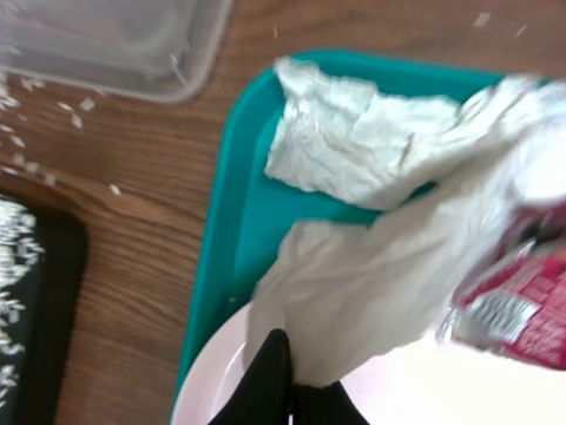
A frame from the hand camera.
Depth to the surface at (x=473, y=53), please.
A) 63.6 cm
B) 18.5 cm
C) 34.3 cm
D) 118.2 cm
B) 18.5 cm
Tell me how far into the scene the surface at (x=402, y=164) sits, measured from the camera.
A) 17.6 cm
B) 38.0 cm
A) 17.6 cm
how far apart the surface at (x=25, y=314) and the surface at (x=402, y=164)
A) 36.1 cm
B) 114.1 cm
C) 64.2 cm
D) 20.3 cm
D) 20.3 cm
How much distance separates the camera from the surface at (x=335, y=146)?
A) 17.9 cm
B) 30.2 cm
C) 51.0 cm
A) 17.9 cm
Find the distance between the surface at (x=248, y=268) and the surface at (x=473, y=53).
A) 70.7 cm
B) 33.0 cm
C) 15.4 cm
D) 151.7 cm
C) 15.4 cm
Does the camera see the surface at (x=526, y=196) at a greater distance than the surface at (x=206, y=93)?
A) Yes
B) No
B) No
From the camera, how far is the surface at (x=248, y=268)?
A) 3.4 cm
B) 10.9 cm
C) 6.1 cm
D) 19.3 cm
D) 19.3 cm
